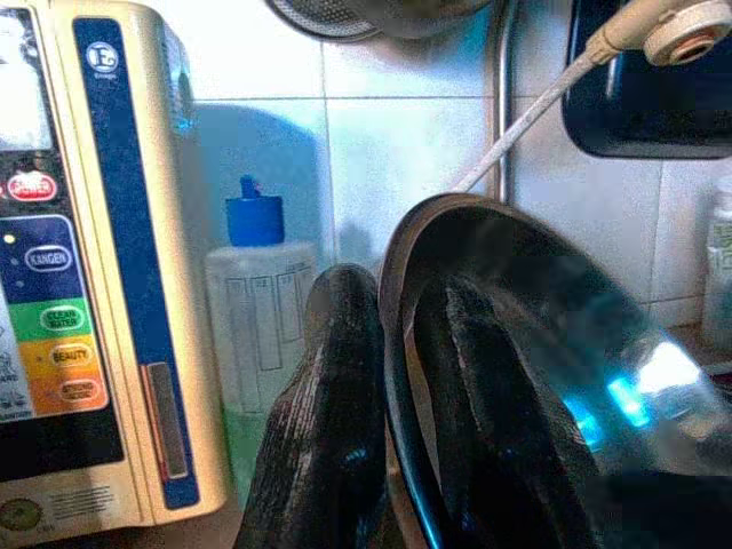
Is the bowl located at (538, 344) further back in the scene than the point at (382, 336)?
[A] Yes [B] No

[A]

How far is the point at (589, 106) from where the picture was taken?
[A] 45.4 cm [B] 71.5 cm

[A]

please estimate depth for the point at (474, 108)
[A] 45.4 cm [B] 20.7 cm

[A]

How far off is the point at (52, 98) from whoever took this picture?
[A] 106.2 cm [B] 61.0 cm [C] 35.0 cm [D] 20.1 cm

[D]

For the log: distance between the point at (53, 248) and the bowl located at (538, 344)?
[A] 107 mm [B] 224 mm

[B]

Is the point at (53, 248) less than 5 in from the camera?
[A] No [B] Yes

[A]

